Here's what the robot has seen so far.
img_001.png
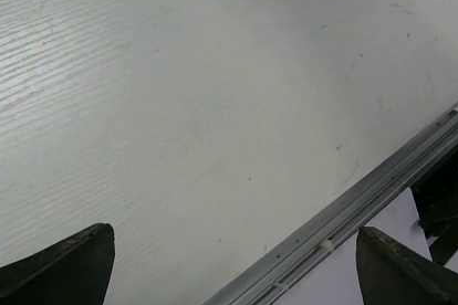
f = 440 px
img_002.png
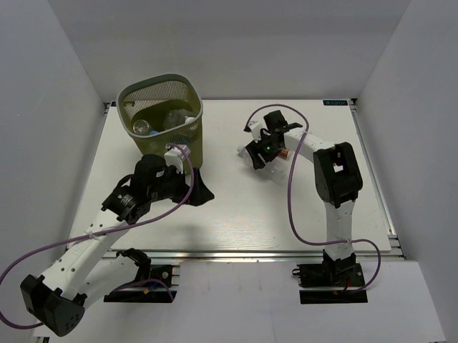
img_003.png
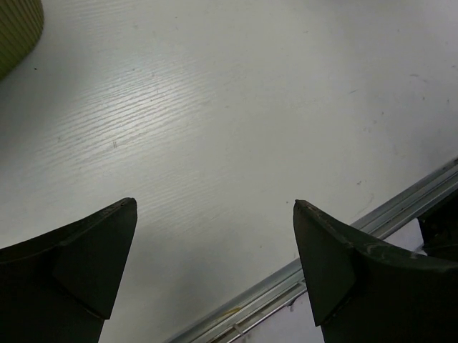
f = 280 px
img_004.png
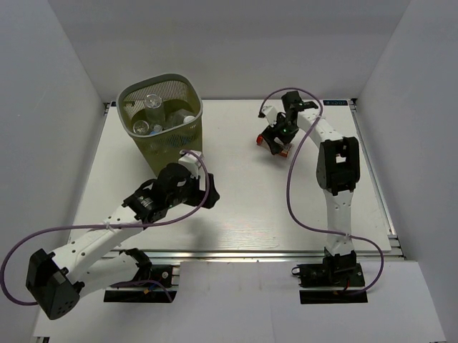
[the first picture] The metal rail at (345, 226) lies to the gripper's right.
